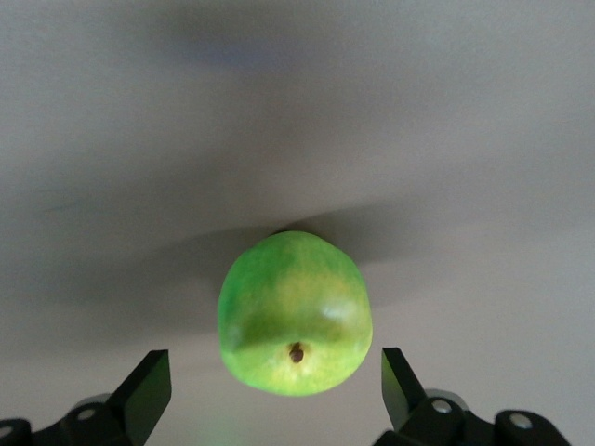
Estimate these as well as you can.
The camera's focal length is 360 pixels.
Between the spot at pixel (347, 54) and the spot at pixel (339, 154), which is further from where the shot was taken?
the spot at pixel (339, 154)
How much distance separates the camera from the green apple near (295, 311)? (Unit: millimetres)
about 159 mm
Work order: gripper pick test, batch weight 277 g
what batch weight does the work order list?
277 g
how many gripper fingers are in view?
Two
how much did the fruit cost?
Can't tell the price from a photo.
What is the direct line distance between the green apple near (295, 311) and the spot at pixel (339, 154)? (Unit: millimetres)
about 82 mm
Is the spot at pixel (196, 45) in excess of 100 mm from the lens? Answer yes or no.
yes
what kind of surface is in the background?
A plain, light grey surface with soft shadows on it.
